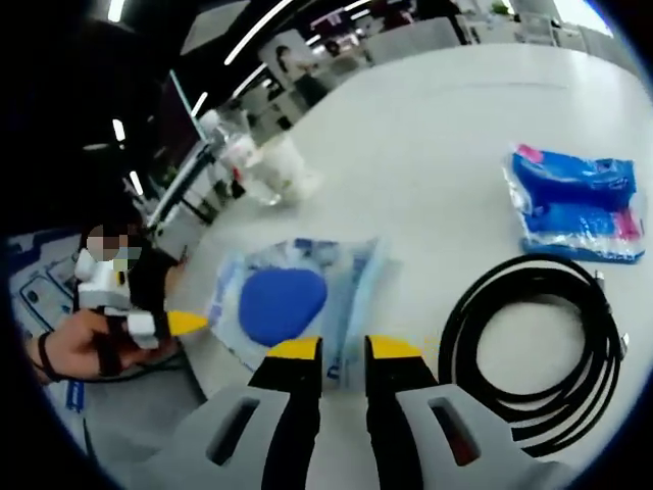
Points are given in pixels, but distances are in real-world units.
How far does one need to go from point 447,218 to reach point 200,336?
0.316m

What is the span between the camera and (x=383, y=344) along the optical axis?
0.093 metres

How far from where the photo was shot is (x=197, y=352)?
8.39 inches

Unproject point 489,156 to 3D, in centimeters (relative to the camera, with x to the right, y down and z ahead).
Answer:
(14.4, -7.8, 15.4)

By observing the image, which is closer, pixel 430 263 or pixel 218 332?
pixel 430 263

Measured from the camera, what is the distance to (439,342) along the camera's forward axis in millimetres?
102

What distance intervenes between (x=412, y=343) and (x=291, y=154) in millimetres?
228

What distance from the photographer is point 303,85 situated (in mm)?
2624

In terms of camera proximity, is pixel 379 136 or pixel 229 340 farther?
pixel 379 136

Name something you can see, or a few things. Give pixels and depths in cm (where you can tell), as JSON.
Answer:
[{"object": "coiled black cable", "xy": [531, 263]}, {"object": "blue packet", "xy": [576, 203]}, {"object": "pack", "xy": [281, 301], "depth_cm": 17.3}]

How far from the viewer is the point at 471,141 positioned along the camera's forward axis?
0.582 feet

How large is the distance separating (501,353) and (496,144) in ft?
0.621

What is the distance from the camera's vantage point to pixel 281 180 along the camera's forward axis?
0.817 feet

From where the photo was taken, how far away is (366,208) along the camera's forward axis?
20.3cm

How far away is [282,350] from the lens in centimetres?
8.3

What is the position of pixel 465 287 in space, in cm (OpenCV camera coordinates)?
(7.9, 2.9, 11.2)

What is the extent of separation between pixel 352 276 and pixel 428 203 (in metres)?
0.086
